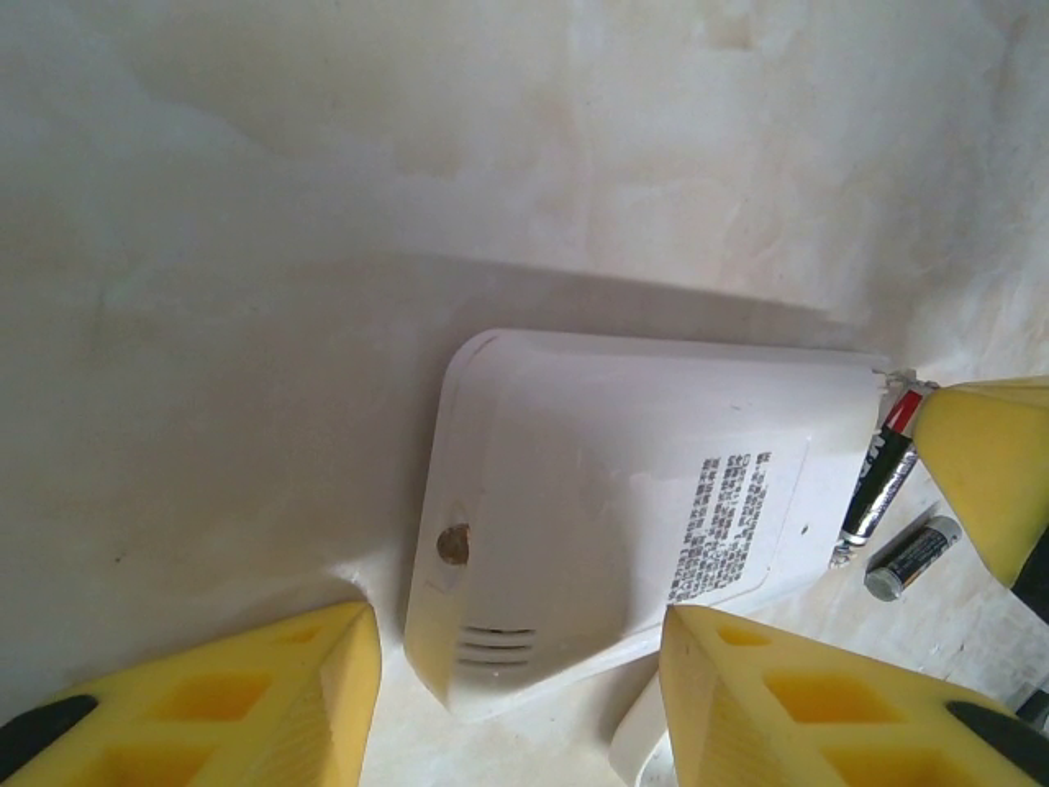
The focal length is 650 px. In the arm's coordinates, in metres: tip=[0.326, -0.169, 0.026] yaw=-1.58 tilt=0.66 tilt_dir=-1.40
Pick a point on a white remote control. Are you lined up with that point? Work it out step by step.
White remote control: at (622, 525)
Spot straight below the gripper: (519, 634)
Error right in the image ~ 0.012 m
Error up in the image ~ 0.016 m
Image right, in the arm's axes = (cos(yaw), sin(yaw)) = (cos(-1.58), sin(-1.58)) = (-0.009, -1.000)
Image up, in the arm's axes = (-sin(yaw), cos(yaw)) = (1.000, -0.009)
Move = error right * image right + error up * image up = 0.012 * (-0.009, -1.000) + 0.016 * (1.000, -0.009) = (0.016, -0.012) m
Goal = tip + move = (0.326, -0.169) + (0.016, -0.012) = (0.342, -0.181) m
Length of the move = sqrt(0.016**2 + (-0.012)**2) = 0.02000 m
Lined up (within 0.02 m)? 0.02000 >= 0.02, so no
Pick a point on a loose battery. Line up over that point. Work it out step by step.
Loose battery: at (913, 558)
Spot straight below the gripper: (519, 634)
Error right in the image ~ 0.157 m
Error up in the image ~ -0.052 m (as if seen from straight overhead; perspective puts the point's pixel above the landing spot)
Image right, in the arm's axes = (cos(yaw), sin(yaw)) = (cos(-1.58), sin(-1.58)) = (-0.009, -1.000)
Image up, in the arm's axes = (-sin(yaw), cos(yaw)) = (1.000, -0.009)
Move = error right * image right + error up * image up = 0.157 * (-0.009, -1.000) + (-0.052) * (1.000, -0.009) = (-0.053, -0.157) m
Goal = tip + move = (0.326, -0.169) + (-0.053, -0.157) = (0.273, -0.326) m
Length of the move = sqrt((-0.053)**2 + (-0.157)**2) = 0.166 m
Lined up already (within 0.02 m)? 0.166 >= 0.02, so no
